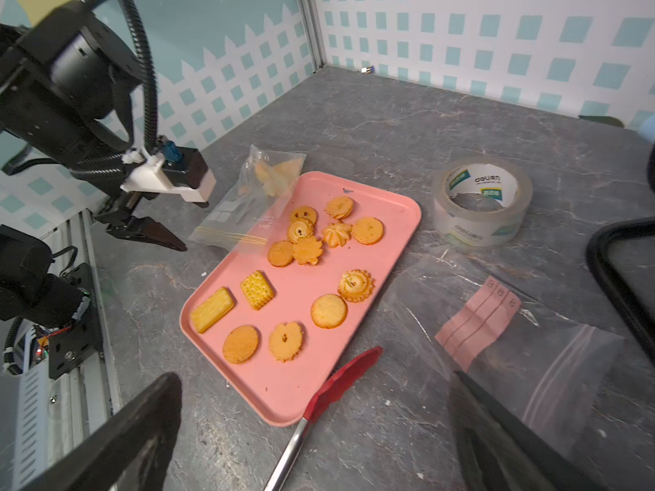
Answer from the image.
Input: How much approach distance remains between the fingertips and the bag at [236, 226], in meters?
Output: 0.356 meters.
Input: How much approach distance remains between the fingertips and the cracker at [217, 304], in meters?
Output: 0.228 meters.
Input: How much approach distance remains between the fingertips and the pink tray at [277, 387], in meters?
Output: 0.131 meters.
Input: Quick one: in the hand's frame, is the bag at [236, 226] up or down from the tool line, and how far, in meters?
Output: 0.100 meters down.
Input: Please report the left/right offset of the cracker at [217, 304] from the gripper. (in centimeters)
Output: 13.0 centimeters to the left.
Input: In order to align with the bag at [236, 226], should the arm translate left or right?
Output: Left.
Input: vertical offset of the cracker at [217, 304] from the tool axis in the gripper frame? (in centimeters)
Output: 15.0 centimeters down.
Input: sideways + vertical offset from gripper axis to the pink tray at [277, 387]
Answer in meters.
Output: 0.040 meters to the left; 0.174 meters down.
